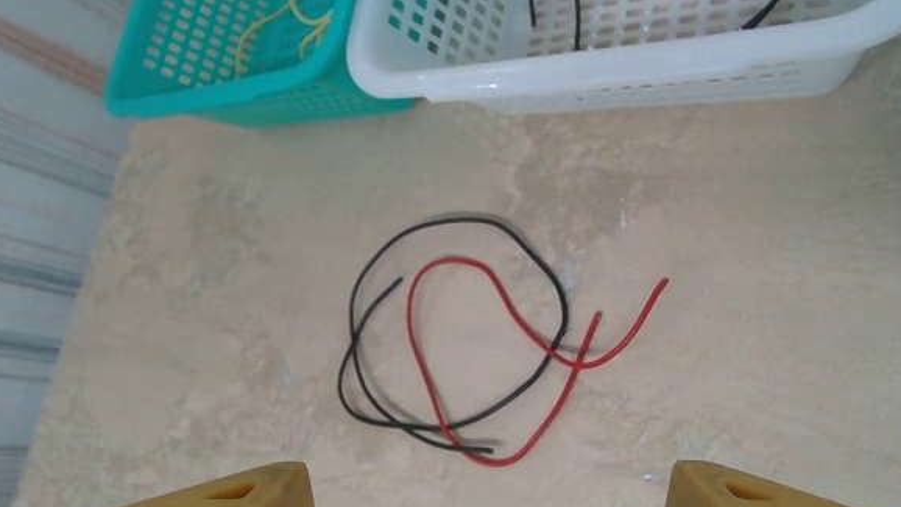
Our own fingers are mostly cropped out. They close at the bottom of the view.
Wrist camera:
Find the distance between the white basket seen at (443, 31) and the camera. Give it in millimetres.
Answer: About 358 mm.
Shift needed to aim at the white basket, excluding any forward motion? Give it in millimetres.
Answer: Left: 29 mm, up: 35 mm.
